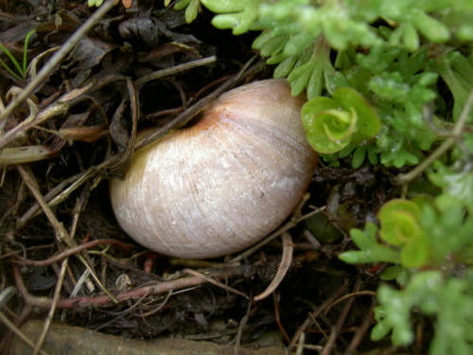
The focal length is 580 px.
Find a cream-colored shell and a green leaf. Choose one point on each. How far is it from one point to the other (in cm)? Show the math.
Cream-colored shell: pixel (218, 176), depth: about 10.7 cm
Green leaf: pixel (368, 248), depth: about 9.0 cm
Gap in the image plane: about 2.6 cm
Depth gap = 10.7 - 9.0 = 1.7 cm
Total distance = sqrt(gap in the image plane^2 + depth gap^2) = sqrt(2.6^2 + 1.7^2) = 3.1 cm
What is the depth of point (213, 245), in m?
0.112
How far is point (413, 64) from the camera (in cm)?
9.7
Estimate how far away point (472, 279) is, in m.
0.084
